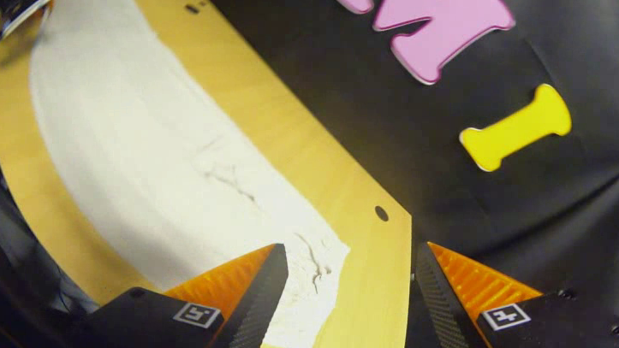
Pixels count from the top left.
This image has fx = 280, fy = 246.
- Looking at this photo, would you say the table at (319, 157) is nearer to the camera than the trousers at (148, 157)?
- Nope.
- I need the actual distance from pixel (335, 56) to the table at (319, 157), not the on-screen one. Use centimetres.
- ~32 cm.
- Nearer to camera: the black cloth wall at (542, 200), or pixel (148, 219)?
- Pixel (148, 219).
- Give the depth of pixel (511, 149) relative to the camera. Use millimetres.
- ~620 mm.
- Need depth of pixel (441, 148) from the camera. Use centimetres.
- ~72 cm.
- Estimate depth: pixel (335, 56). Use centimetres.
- ~68 cm.
